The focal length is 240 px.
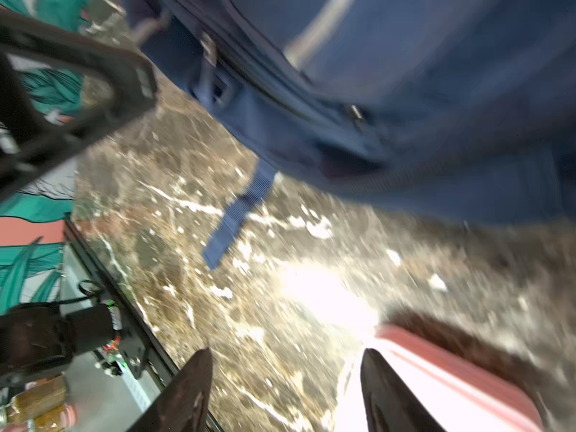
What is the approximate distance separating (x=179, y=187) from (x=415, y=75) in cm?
27.1

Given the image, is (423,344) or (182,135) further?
(182,135)

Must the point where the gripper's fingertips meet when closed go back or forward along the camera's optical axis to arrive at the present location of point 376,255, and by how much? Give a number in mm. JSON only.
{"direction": "forward", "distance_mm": 76}

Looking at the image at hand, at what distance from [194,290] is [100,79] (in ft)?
0.814

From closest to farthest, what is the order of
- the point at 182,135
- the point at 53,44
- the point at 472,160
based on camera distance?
the point at 53,44
the point at 472,160
the point at 182,135

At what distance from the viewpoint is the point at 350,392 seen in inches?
6.16

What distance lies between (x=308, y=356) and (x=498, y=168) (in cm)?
17.9

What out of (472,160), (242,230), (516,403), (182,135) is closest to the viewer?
(472,160)

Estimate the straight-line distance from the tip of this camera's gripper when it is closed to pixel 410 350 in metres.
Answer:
0.087

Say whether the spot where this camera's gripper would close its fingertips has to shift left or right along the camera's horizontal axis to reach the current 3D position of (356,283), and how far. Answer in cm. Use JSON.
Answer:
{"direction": "right", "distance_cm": 5.3}

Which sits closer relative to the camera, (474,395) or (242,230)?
(474,395)

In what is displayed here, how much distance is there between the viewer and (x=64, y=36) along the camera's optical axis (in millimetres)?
72

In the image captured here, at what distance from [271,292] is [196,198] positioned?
0.449 ft

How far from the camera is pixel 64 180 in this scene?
527 millimetres

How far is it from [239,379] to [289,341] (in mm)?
84

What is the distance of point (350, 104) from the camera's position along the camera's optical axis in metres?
0.120

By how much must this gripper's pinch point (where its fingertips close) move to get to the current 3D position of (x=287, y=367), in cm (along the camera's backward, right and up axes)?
(-12.2, 0.2, -7.5)

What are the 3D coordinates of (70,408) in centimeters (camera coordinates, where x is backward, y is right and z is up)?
(-55.8, -52.3, -43.2)

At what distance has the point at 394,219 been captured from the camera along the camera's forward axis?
16.2cm

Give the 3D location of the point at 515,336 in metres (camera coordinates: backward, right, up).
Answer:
(-0.130, 0.122, -0.061)

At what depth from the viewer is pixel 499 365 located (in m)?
0.134

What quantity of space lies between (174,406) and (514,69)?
149 millimetres

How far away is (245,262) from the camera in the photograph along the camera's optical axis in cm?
23.9

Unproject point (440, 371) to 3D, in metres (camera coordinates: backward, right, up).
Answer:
(-0.128, 0.081, -0.077)

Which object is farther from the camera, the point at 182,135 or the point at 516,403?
the point at 182,135

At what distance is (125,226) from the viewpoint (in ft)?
1.251

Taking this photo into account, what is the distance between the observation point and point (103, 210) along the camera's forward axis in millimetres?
428
